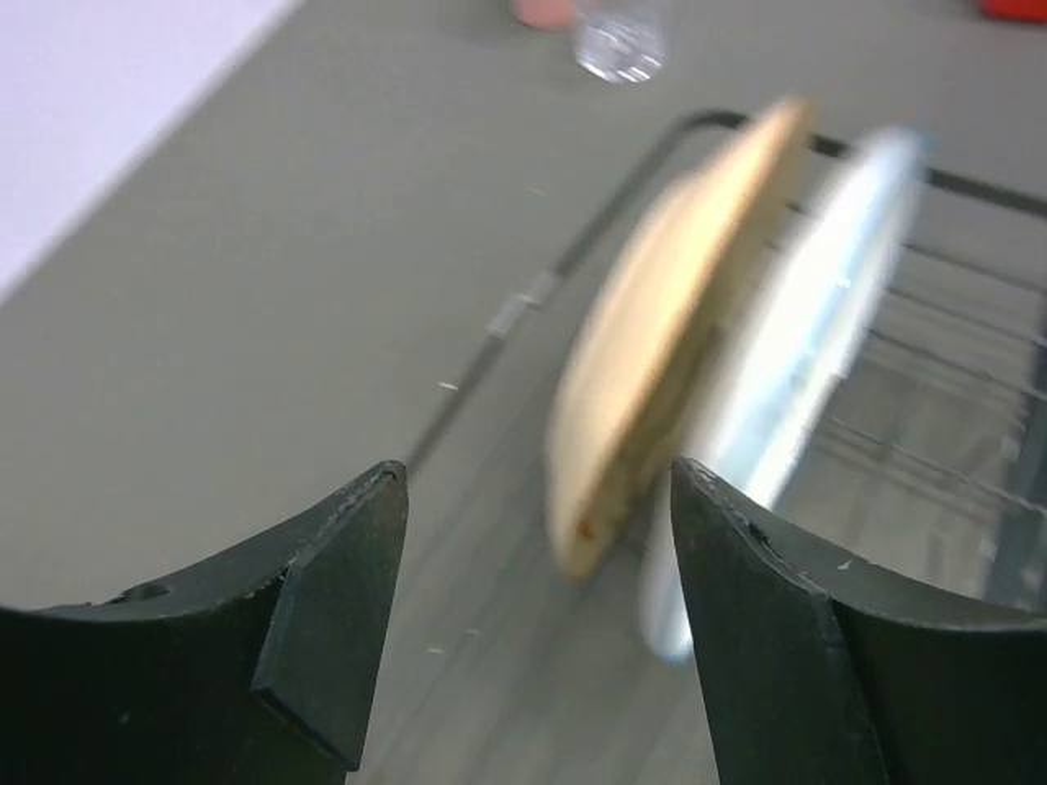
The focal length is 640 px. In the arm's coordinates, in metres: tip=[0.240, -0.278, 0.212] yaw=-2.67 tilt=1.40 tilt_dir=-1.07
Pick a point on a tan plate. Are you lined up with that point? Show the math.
Tan plate: pixel (684, 270)
Going straight down, the gripper lands at: (567, 543)
Gap right in the picture ≈ 0.040 m
Gap up in the picture ≈ 0.054 m
Picture right, in the arm's axes = (cos(yaw), sin(yaw)) = (cos(-2.67), sin(-2.67)) = (-0.891, -0.454)
Picture up, in the arm's axes = (-sin(yaw), cos(yaw)) = (0.454, -0.891)
Move = gap right × picture right + gap up × picture up = 0.040 × (-0.891, -0.454) + 0.054 × (0.454, -0.891) = (-0.011, -0.066) m
Target = tip + move = (0.240, -0.278) + (-0.011, -0.066) = (0.229, -0.344) m
Distance to move = √((-0.011)² + (-0.066)²) = 0.067 m
Lined up (within 0.02 m)? 0.067 ≥ 0.02, so no
